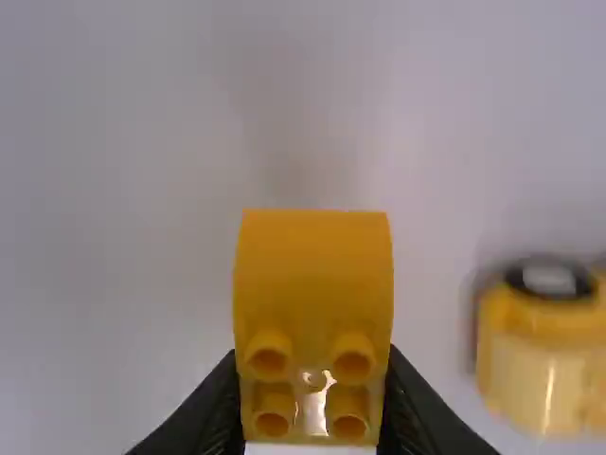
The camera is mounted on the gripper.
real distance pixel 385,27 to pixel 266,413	0.115 m
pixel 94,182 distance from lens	0.127 m
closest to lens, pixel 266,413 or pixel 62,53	pixel 266,413
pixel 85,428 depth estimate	0.164 m
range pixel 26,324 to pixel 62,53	0.103 m
